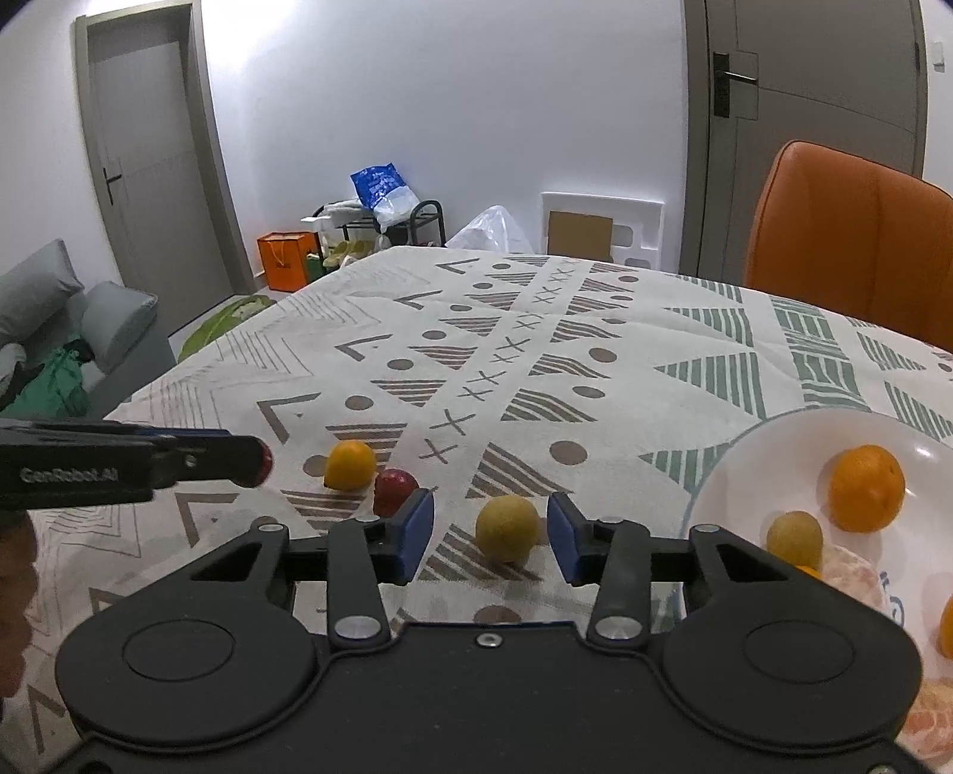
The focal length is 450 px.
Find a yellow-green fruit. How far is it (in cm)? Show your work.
Location: (507, 522)
Edge pixels: (507, 495), (507, 562)
Span in the image = 562 - 495 = 67 px
Real span ~ 2.7 cm
Distance from the camera = focal length * real span / span in the image = 450 * 2.7 / 67 = 18.1 cm
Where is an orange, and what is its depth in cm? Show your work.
Location: (352, 463)
Edge pixels: (345, 491), (357, 440)
Span in the image = sqrt((357 - 345)**2 + (491 - 440)**2) = 52 px
Real span ~ 2.6 cm
Distance from the camera = focal length * real span / span in the image = 450 * 2.6 / 52 = 22.5 cm
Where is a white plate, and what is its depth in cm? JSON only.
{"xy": [775, 468], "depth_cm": 16.5}
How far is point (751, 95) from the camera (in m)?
1.005
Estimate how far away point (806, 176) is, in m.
0.439
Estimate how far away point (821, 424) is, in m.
0.170
